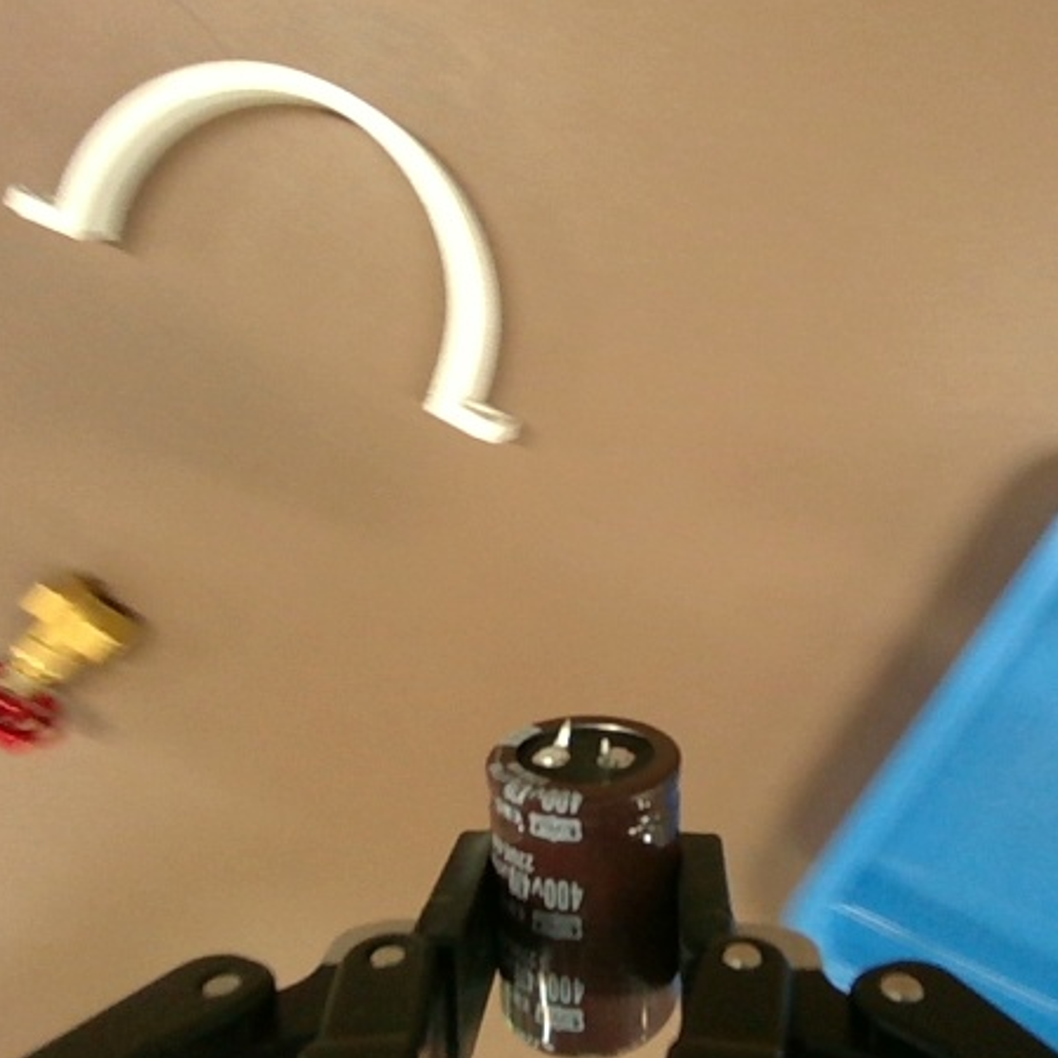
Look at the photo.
wondering how long the dark capacitor is
Report lengths in centimeters. A rough figure will do. Digits only.
5

For a two-finger grasp, how wide is the dark capacitor (centimeters)? A rough figure will do. Digits only.
3

the depth at the dark capacitor (centimeters)? A rough figure will do. Digits only.
13

